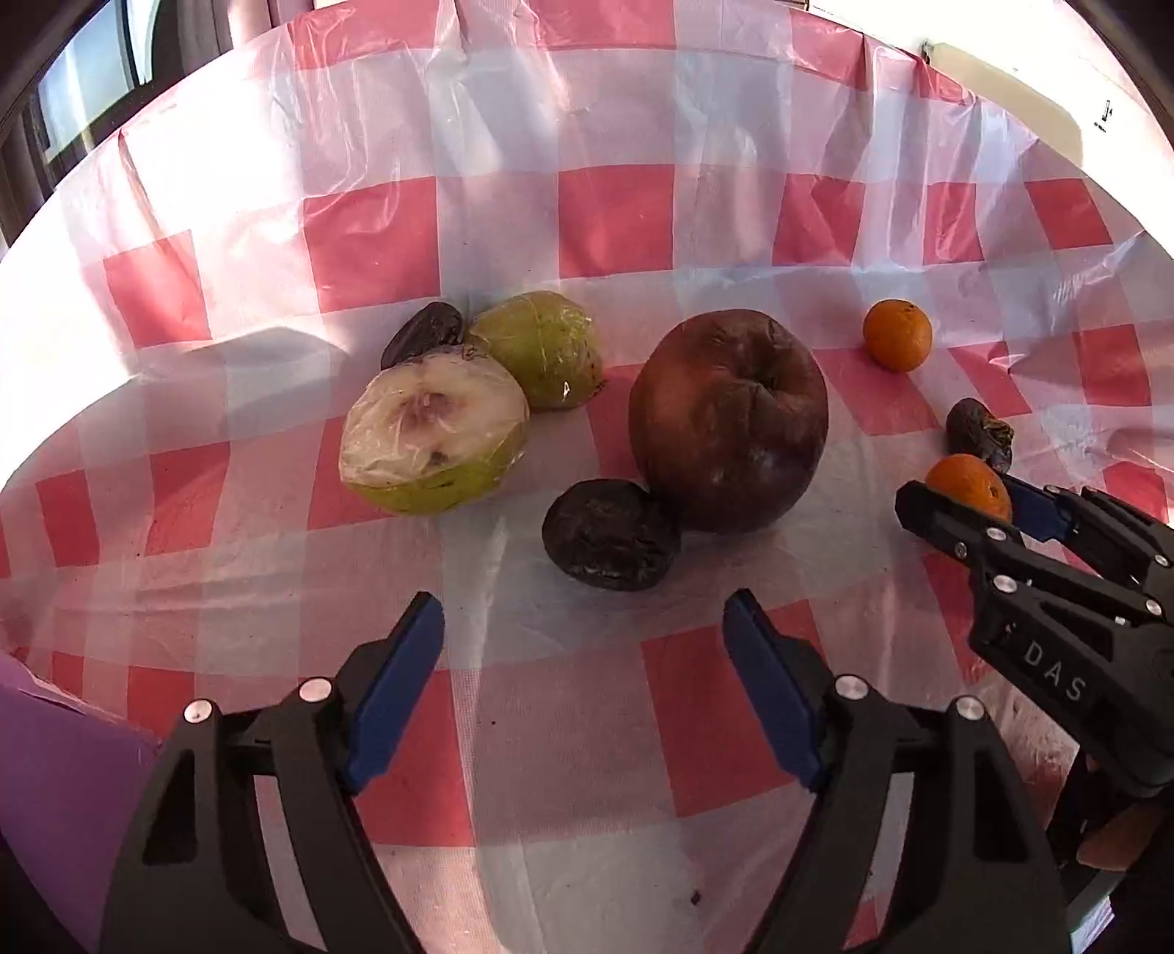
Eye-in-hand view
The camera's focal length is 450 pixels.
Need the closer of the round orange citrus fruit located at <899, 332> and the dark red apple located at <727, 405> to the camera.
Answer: The dark red apple.
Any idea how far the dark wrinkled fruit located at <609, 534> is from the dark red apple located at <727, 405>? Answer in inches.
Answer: 2 inches.
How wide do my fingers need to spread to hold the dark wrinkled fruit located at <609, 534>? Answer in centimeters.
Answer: 4 centimeters.
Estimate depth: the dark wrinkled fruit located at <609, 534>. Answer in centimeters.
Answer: 12 centimeters.
